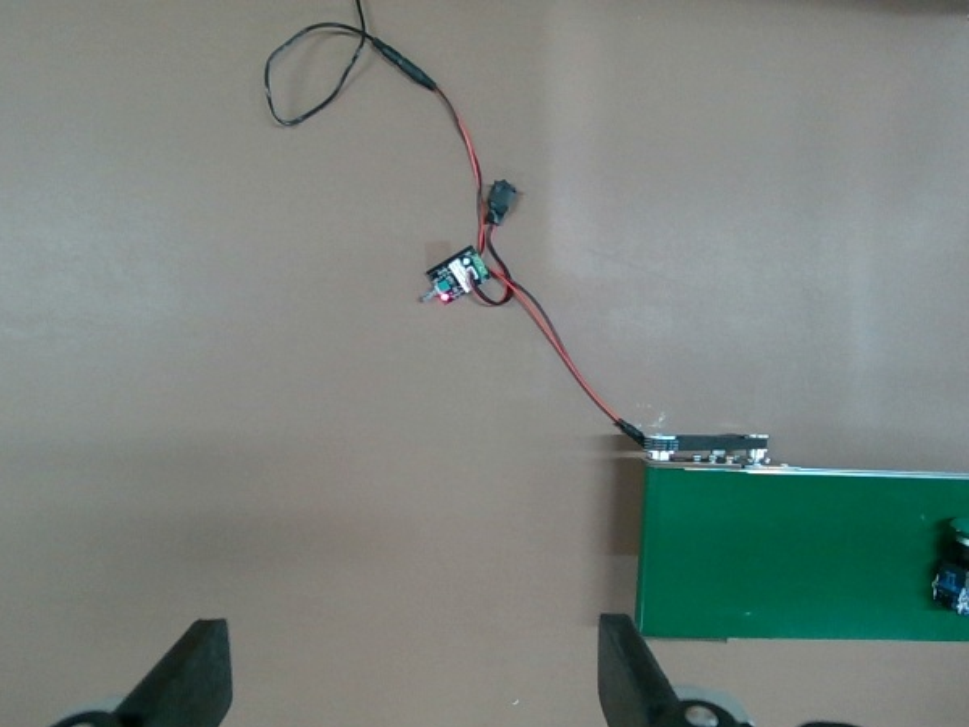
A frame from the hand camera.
**To get my fingers lined up with the small circuit board @ x=454, y=278, which way and how far do I move sideways?**
Should be 0.7 cm to the right.

**How much up-down offset separates the small circuit board @ x=454, y=278 from the TCP's approach line in the tool frame?**
13.2 cm up.

